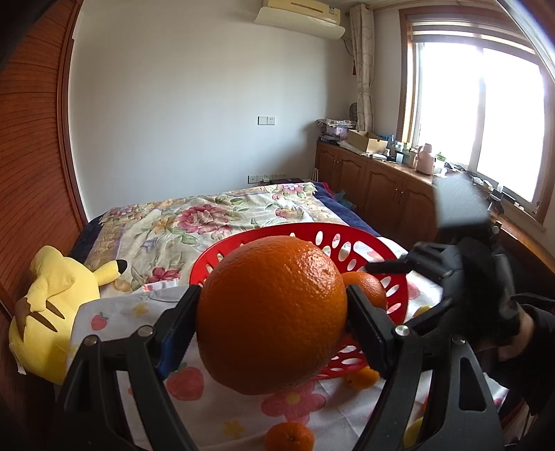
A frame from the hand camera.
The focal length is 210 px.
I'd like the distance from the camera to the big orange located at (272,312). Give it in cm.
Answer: 8
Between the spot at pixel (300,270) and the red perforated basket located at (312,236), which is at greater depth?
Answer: red perforated basket located at (312,236)
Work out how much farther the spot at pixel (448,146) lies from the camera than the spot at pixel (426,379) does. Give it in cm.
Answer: 110
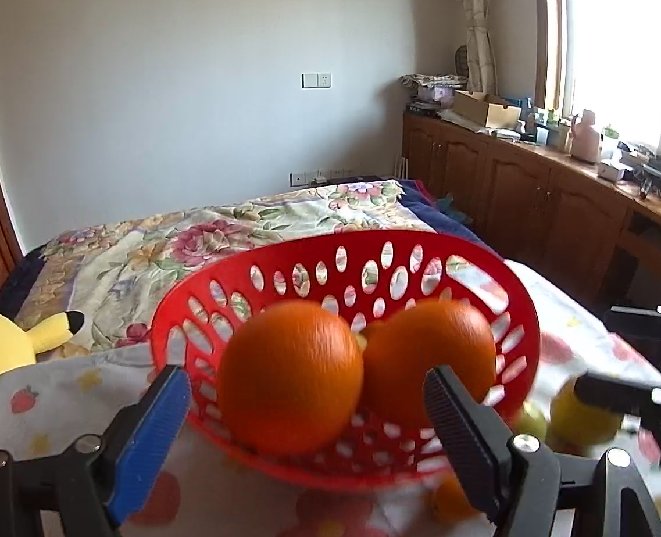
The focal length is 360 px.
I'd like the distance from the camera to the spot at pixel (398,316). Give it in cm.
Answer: 21
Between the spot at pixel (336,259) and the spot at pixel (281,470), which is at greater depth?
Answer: spot at pixel (336,259)
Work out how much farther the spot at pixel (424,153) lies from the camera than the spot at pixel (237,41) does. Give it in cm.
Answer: 47
